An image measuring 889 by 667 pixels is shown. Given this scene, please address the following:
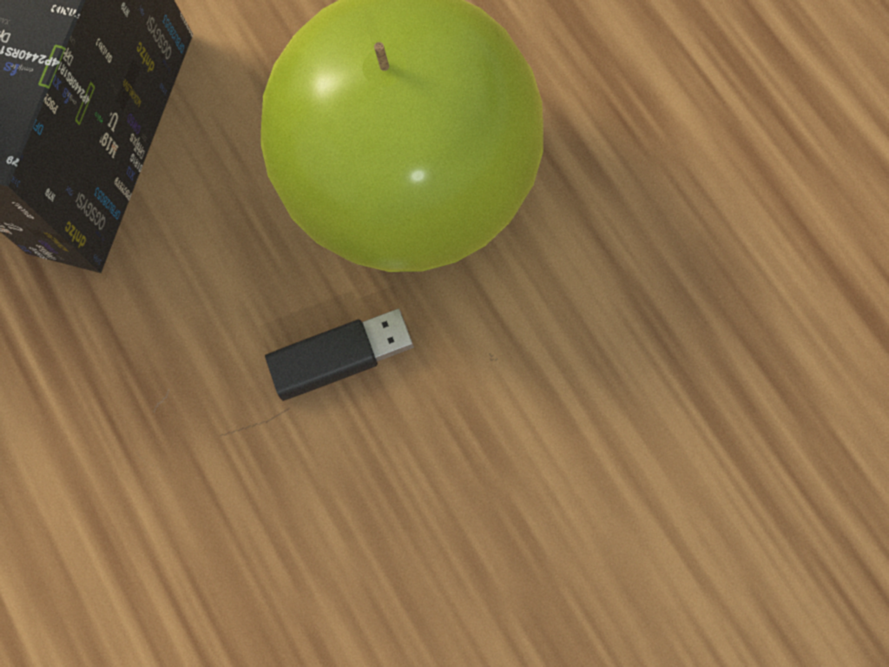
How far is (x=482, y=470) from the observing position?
0.361 metres

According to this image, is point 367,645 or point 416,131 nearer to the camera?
point 416,131

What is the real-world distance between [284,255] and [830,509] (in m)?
0.179

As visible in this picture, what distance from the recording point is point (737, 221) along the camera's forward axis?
376mm

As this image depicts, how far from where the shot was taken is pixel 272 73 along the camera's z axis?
345 mm

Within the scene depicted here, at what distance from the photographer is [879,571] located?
34.3 centimetres

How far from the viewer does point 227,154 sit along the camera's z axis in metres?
0.399

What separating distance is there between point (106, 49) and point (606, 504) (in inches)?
7.68

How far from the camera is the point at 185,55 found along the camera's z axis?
410mm

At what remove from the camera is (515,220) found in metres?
0.383

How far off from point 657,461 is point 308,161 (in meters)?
0.131

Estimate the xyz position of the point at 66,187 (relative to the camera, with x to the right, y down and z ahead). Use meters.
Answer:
(-0.109, -0.042, 0.355)

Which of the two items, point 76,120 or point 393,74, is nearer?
point 393,74

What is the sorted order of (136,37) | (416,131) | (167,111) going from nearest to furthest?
(416,131)
(136,37)
(167,111)

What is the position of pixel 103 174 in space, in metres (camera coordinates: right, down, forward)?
(-0.103, -0.048, 0.375)

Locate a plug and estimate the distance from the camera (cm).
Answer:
(337, 353), 36.6 cm

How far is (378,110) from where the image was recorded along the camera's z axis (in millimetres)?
317

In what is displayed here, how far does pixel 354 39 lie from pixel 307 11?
0.314ft
